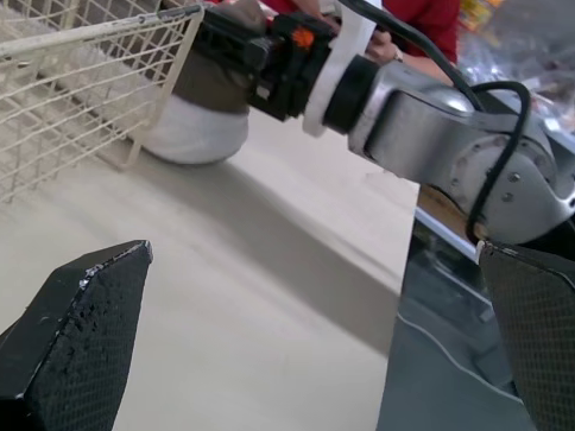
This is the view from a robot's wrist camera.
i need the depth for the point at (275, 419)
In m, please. Approx. 0.194 metres
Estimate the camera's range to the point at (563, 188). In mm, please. Approx. 259 millimetres
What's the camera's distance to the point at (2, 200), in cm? Approx. 19.9 centimetres
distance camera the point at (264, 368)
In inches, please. Approx. 8.3 inches
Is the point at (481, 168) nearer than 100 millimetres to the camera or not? No
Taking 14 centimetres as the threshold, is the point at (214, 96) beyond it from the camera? Yes
